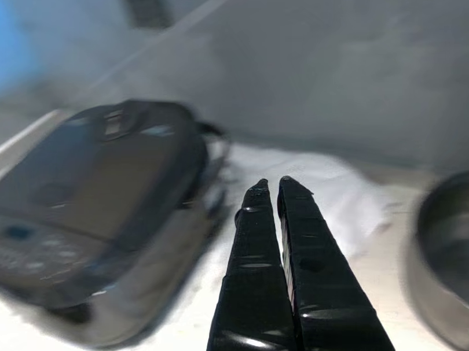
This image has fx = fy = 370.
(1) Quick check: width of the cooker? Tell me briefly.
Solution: Looks like 0.286 m.
